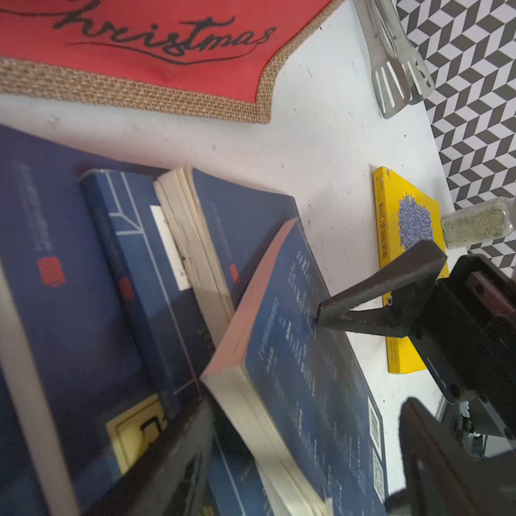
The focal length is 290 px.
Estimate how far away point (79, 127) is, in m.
0.130
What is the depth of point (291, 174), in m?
0.235
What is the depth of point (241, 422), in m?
0.092
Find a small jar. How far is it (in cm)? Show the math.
Location: (474, 226)
Opposite edges: (475, 205), (485, 242)
Apparent span = sqrt((485 - 475)^2 + (242 - 205)^2) = 38 px
Real span ≈ 5.7 cm
Depth = focal length * real span / apparent span = 290 * 5.7 / 38 = 43.5 cm
